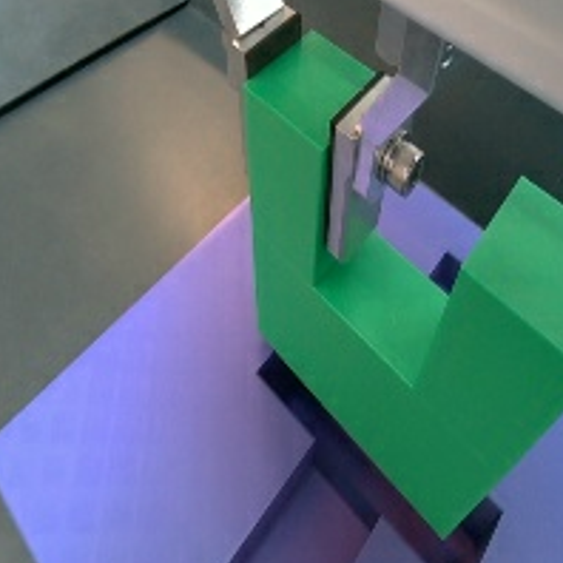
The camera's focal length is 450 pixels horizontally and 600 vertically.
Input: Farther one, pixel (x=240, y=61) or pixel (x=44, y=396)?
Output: pixel (x=44, y=396)
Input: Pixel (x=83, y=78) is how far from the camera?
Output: ~389 mm
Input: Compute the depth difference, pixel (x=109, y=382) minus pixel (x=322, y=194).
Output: ~70 mm
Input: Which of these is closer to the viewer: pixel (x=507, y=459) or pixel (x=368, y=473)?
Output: pixel (x=507, y=459)
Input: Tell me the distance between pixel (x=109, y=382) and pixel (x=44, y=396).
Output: ~28 mm
